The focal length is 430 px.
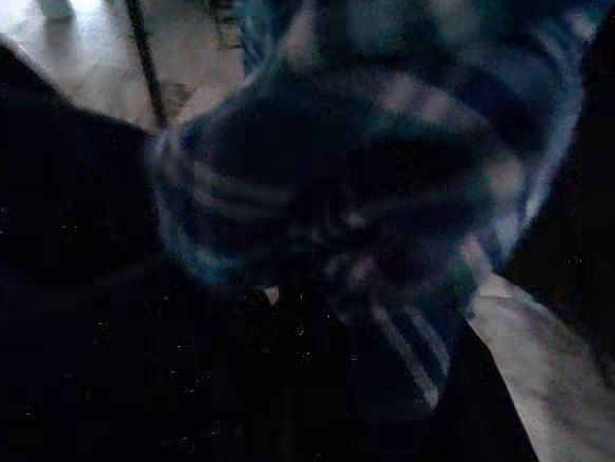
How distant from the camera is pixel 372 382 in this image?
6.1 centimetres

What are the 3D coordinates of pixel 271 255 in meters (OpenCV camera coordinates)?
(-0.005, 0.004, 0.061)

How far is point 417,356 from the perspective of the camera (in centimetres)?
6.0

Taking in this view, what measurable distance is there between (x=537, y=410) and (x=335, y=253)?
2.535 ft

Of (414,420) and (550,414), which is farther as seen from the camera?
(550,414)

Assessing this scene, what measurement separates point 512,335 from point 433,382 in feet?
2.533

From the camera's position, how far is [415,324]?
59 millimetres

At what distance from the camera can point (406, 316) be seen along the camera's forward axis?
0.059 m

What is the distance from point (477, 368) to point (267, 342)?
32 millimetres

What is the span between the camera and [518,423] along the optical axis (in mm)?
60

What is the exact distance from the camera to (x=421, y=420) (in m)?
0.060

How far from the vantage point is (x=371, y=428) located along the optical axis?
6.1 cm

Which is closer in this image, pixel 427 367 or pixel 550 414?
pixel 427 367

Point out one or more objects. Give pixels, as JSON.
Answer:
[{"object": "checked cloth", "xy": [395, 182]}]

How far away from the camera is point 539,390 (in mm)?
692

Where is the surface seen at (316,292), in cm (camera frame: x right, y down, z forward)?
(0.1, 0.9, 6.3)
